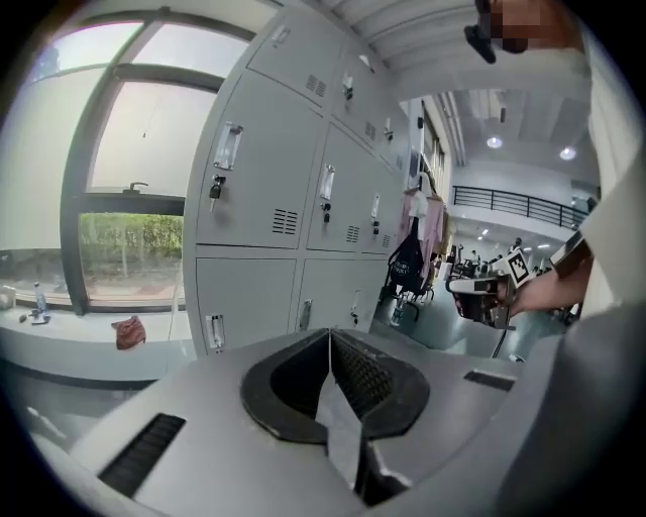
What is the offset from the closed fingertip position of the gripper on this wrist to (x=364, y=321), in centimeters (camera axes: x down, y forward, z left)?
(31.5, 74.7, -22.5)

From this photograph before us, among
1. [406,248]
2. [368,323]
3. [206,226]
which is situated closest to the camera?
[206,226]

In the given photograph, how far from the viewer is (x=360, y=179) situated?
537 mm

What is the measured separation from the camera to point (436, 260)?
1869 mm

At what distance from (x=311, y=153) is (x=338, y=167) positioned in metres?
0.111

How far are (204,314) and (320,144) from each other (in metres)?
0.563

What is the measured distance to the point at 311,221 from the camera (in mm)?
447

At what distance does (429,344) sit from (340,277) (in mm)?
1121

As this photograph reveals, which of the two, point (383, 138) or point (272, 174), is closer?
point (272, 174)

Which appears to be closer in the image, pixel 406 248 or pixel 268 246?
pixel 268 246

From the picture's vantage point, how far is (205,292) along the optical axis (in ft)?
0.987

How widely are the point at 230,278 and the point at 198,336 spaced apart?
187 millimetres

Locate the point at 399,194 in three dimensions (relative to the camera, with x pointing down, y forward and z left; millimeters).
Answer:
(-365, 763, -408)

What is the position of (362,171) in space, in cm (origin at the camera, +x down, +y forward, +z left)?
(-34.4, 53.4, -14.4)

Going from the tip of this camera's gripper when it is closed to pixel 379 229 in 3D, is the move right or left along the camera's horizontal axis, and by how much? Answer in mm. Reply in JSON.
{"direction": "right", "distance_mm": 247}

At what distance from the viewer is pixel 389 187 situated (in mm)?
678

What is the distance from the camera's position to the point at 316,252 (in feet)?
1.609

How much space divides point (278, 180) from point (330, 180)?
0.178 metres

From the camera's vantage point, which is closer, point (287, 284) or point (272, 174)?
point (272, 174)

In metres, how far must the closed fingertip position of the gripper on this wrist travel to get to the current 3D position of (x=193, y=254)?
0.339

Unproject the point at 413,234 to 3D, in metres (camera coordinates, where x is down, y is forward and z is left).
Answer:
(-0.244, 1.351, -0.848)

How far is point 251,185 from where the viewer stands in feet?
1.024

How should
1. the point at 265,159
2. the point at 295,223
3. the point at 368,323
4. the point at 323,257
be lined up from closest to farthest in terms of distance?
the point at 265,159
the point at 295,223
the point at 323,257
the point at 368,323

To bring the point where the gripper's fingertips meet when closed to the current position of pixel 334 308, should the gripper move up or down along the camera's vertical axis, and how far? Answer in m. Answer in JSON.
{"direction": "down", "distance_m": 0.155}

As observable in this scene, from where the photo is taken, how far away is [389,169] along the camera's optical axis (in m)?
0.646

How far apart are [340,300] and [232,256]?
1.521 ft

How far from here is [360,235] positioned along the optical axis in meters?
0.621
